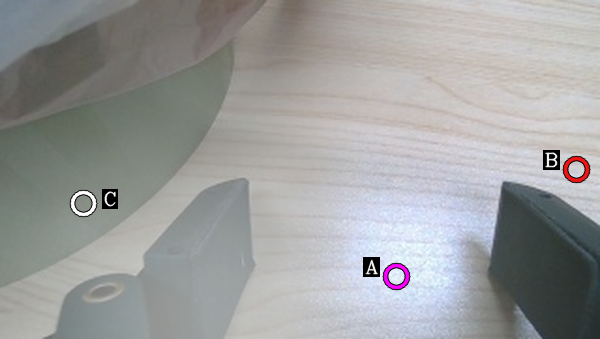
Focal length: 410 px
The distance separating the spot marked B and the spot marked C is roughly 5.4 inches.
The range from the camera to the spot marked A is 4.1 inches.
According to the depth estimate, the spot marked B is 4.6 inches from the camera.
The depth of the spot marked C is 4.1 inches.
